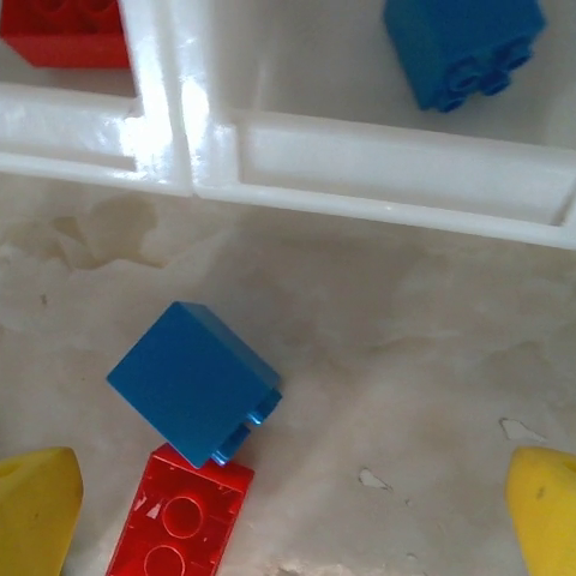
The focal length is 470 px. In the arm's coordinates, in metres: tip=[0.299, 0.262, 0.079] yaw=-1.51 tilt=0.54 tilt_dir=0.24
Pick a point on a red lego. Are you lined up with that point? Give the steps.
Red lego: pixel (181, 517)
Where the gripper would land: (314, 410)
Offset right in the image ≈ -0.040 m
Offset up in the image ≈ -0.030 m
Image right, in the arm's axes = (cos(yaw), sin(yaw)) = (cos(-1.51), sin(-1.51)) = (0.061, -0.998)
Image up, in the arm's axes = (-sin(yaw), cos(yaw)) = (0.998, 0.061)
Move = offset right · image right + offset up · image up = -0.040 · (0.061, -0.998) + (-0.030) · (0.998, 0.061) = (-0.032, 0.038) m
New position = tip + move = (0.299, 0.262) + (-0.032, 0.038) = (0.267, 0.300) m
Distance to move = √((-0.032)² + 0.038²) = 0.050 m
Lined up (within 0.02 m)? 0.050 ≥ 0.02, so no
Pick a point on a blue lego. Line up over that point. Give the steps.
Blue lego: pixel (197, 382)
Where the gripper would land: (314, 410)
Offset right in the image ≈ -0.032 m
Offset up in the image ≈ 0.013 m
Image right, in the arm's axes = (cos(yaw), sin(yaw)) = (cos(-1.51), sin(-1.51)) = (0.061, -0.998)
Image up, in the arm's axes = (-sin(yaw), cos(yaw)) = (0.998, 0.061)
Move = offset right · image right + offset up · image up = -0.032 · (0.061, -0.998) + 0.013 · (0.998, 0.061) = (0.011, 0.033) m
New position = tip + move = (0.299, 0.262) + (0.011, 0.033) = (0.310, 0.295) m
Distance to move = √(0.011² + 0.033²) = 0.035 m
Lined up already (within 0.02 m)? 0.035 ≥ 0.02, so no
